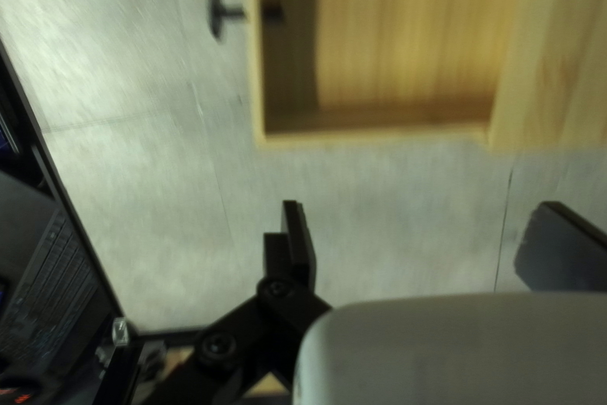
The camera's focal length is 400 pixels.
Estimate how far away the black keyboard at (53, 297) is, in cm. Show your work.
Real span ~ 12.4 cm
Endpoints: (21, 280), (81, 312)
Span in the image = sqrt((81 - 21)**2 + (312 - 280)**2) = 68 px
Distance from the camera = focal length * real span / span in the image = 400 * 12.4 / 68 = 72.9 cm
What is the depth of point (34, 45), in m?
0.37
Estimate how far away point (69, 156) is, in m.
0.43
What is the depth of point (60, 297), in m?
0.76
